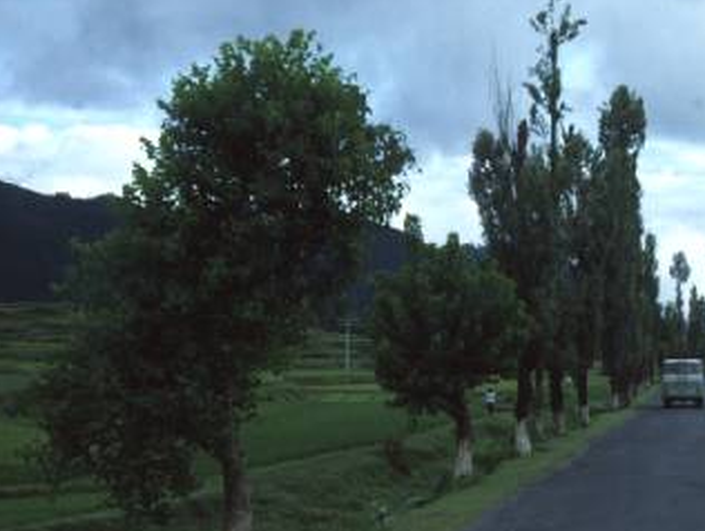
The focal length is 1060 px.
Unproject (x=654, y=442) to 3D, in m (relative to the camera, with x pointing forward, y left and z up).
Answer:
(33.64, -9.81, -5.75)

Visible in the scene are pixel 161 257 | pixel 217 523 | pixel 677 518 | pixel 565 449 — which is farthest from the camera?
pixel 565 449

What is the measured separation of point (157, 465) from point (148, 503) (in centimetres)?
51

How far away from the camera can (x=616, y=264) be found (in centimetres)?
4827

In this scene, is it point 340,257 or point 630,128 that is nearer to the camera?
point 340,257

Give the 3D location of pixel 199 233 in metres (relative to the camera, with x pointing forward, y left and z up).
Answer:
(13.94, 1.95, 0.41)

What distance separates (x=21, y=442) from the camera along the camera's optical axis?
26.6 metres

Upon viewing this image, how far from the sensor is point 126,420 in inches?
522

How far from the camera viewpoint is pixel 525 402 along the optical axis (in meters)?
32.6

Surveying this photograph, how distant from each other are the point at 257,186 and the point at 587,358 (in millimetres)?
31502

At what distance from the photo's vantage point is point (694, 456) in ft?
93.0

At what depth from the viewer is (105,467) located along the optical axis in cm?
1330

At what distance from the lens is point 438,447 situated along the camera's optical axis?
36.1m

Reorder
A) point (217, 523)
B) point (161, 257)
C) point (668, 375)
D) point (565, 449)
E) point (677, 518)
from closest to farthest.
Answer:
point (161, 257) < point (677, 518) < point (217, 523) < point (565, 449) < point (668, 375)

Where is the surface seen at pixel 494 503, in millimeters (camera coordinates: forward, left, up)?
(19948, -2700, -4538)

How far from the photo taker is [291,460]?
28.1 m

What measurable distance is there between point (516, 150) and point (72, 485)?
16781 mm

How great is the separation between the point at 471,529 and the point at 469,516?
1516mm

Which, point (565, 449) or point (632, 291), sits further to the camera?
point (632, 291)

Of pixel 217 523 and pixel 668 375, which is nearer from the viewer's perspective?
pixel 217 523

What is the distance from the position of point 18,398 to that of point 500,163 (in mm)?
21837

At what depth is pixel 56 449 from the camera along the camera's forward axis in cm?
1333

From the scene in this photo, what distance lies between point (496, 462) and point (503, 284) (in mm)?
5953
